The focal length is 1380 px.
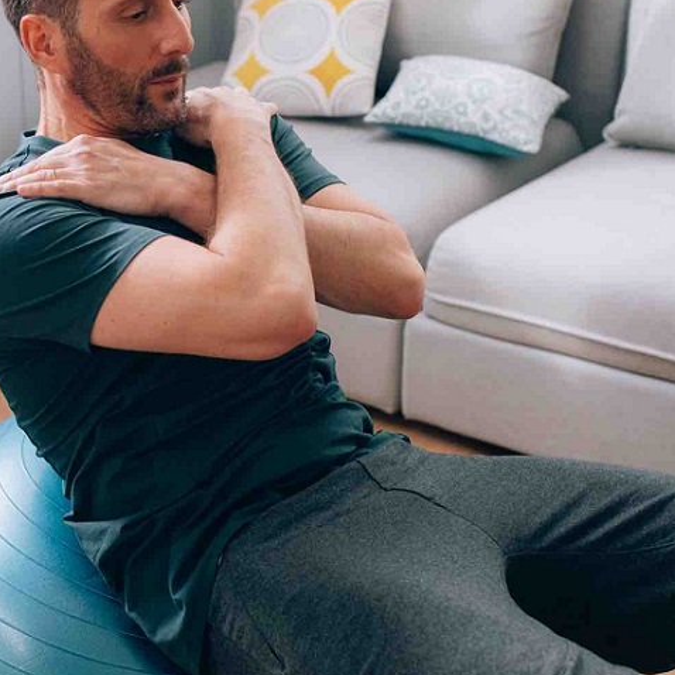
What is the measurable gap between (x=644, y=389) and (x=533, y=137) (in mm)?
755

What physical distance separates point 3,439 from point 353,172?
1.24 meters

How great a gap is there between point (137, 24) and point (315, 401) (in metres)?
0.45

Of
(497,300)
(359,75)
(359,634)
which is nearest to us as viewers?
(359,634)

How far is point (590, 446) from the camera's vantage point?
96.8 inches

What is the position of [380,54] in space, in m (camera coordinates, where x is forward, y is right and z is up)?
(3.16, 0.10, 0.64)

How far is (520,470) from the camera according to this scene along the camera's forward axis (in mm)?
1511

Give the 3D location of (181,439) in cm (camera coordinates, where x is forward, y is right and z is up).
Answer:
(143, -16, -11)

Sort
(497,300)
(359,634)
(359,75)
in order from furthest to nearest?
1. (359,75)
2. (497,300)
3. (359,634)

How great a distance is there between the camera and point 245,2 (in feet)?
10.7

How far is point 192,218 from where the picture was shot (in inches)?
58.6

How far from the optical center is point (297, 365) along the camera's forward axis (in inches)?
60.0

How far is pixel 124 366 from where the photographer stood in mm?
1421

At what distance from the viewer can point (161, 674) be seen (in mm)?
1427

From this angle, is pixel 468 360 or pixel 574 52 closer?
pixel 468 360

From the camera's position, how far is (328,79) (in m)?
3.08

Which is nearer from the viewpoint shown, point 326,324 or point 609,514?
point 609,514

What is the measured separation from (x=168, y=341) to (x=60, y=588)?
0.33 meters

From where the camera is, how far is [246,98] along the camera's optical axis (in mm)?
1652

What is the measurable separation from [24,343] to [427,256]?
1368 millimetres

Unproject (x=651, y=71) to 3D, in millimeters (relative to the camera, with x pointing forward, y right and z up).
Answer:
(2884, 658, 558)

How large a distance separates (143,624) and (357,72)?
6.19 feet

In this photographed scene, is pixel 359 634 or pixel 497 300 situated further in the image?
pixel 497 300
